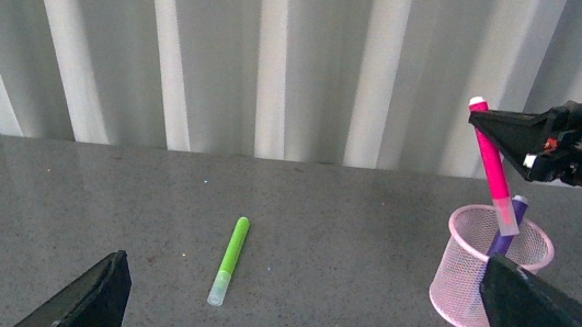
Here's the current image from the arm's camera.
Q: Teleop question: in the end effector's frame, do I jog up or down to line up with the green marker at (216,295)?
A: down
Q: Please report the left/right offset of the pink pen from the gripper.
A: 18.2 cm right
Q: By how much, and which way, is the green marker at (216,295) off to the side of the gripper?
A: 5.4 cm left
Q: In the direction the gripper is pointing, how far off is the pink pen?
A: 24.8 cm
